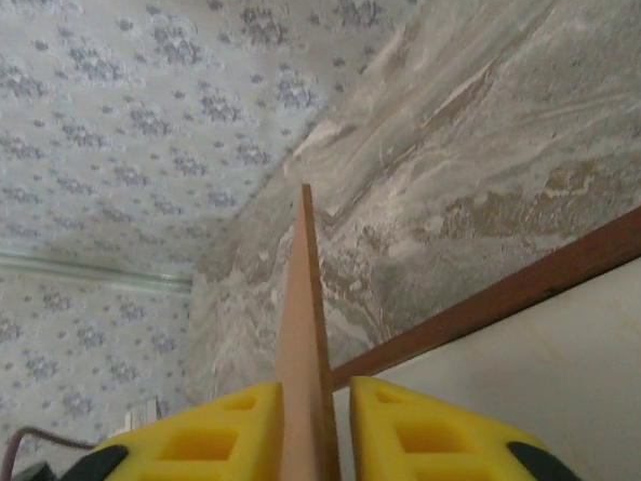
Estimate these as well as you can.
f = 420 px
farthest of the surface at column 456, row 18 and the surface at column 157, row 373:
surface at column 157, row 373
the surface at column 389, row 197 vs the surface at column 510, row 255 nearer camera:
surface at column 510, row 255
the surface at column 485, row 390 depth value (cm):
21.7
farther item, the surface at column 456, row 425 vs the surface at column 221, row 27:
surface at column 221, row 27
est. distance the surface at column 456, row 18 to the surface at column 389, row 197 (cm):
13.8
